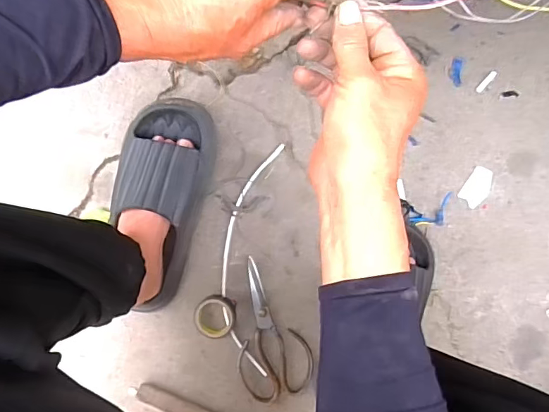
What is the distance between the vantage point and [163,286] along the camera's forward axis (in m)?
0.616

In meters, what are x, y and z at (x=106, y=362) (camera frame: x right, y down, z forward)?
(-0.243, 0.227, 0.643)

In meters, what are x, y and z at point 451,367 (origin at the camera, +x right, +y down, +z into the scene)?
(0.170, 0.155, 0.439)

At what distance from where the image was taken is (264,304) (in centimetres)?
65.3

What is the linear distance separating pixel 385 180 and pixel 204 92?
43.5 cm

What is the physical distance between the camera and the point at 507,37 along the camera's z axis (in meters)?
0.682

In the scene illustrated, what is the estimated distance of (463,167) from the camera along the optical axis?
2.243 feet

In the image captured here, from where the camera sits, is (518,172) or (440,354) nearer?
(440,354)

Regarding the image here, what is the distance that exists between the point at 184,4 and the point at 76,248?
23.2 centimetres

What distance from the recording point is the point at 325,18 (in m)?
0.320

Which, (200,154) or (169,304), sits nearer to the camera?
(200,154)

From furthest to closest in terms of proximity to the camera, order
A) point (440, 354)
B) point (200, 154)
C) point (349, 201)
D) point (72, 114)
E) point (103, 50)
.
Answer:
point (72, 114), point (200, 154), point (440, 354), point (349, 201), point (103, 50)

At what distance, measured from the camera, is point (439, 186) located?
0.686m

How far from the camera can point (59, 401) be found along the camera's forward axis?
354mm

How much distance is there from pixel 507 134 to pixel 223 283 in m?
0.475

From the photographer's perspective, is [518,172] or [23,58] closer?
[23,58]

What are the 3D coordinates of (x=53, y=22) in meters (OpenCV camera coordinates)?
(-0.113, -0.094, 0.226)

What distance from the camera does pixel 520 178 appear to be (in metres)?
0.687

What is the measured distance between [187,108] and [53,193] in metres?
0.240

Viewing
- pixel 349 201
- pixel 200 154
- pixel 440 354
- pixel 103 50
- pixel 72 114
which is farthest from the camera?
pixel 72 114

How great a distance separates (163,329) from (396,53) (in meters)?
0.509

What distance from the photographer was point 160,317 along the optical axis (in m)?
0.654

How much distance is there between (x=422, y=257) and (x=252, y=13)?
0.475m
